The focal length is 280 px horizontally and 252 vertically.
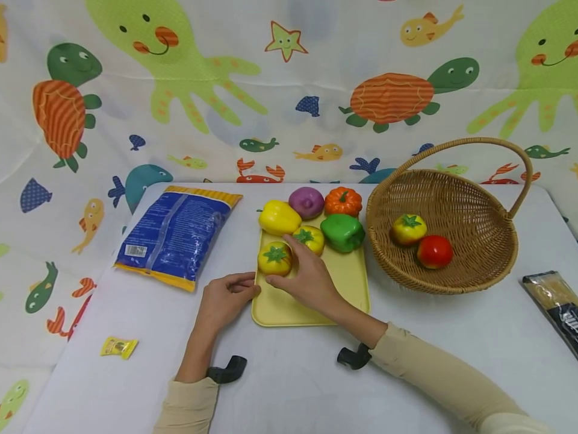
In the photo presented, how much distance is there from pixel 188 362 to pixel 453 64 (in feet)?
2.165

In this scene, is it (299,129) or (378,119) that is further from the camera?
(299,129)

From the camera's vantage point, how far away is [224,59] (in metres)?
0.469

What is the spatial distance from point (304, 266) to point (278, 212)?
186 millimetres

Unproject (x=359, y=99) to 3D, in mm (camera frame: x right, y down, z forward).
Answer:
(127, -233, 494)

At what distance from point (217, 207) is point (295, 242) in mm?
239

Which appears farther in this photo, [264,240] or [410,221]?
[264,240]

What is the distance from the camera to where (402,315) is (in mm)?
494

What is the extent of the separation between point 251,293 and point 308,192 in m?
0.255

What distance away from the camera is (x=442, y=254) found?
505mm

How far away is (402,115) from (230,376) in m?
0.584

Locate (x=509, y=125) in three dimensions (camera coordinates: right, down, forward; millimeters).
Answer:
(437, -202, 509)

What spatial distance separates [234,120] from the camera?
578mm

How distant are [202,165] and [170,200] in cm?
12.6

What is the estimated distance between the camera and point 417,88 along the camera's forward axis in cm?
46.8

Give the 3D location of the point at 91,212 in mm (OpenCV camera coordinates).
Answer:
(-365, -9, 581)

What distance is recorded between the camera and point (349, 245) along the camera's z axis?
0.562 m

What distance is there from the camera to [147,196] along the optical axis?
29.49 inches

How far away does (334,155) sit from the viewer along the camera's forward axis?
62.4cm

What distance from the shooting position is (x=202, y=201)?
644 millimetres

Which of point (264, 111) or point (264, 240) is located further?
point (264, 240)
